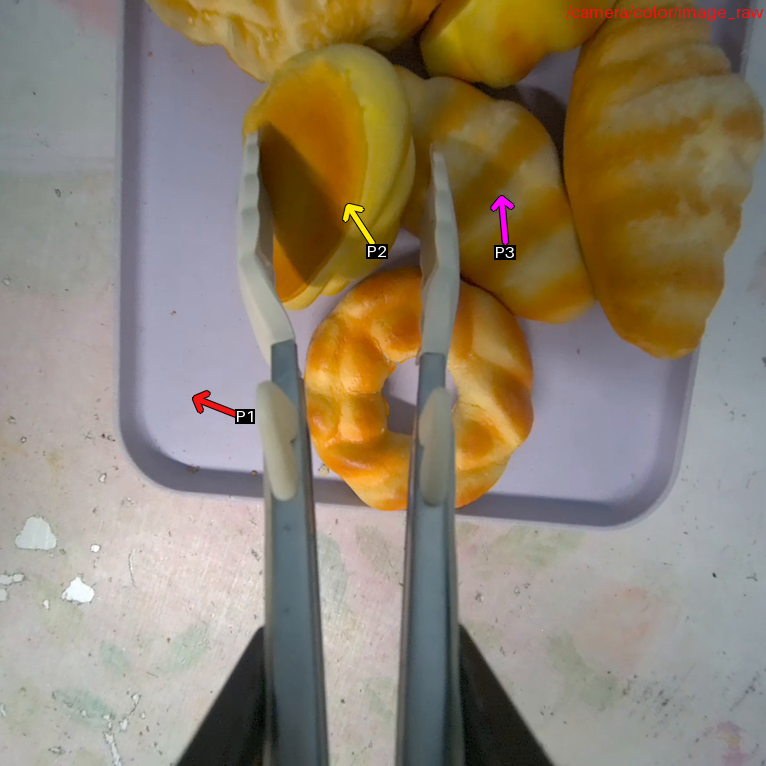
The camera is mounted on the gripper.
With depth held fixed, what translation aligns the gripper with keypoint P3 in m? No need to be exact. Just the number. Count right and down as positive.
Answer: 0.06, -0.08
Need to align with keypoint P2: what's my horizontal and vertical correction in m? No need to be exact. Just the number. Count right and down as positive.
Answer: 0.00, -0.08
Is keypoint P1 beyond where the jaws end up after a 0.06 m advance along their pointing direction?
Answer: Yes.
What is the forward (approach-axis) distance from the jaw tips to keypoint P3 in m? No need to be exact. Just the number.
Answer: 0.12
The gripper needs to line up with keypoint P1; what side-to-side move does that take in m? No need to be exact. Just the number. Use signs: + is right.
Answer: -0.08
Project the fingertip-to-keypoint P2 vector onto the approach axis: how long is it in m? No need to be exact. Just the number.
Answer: 0.08
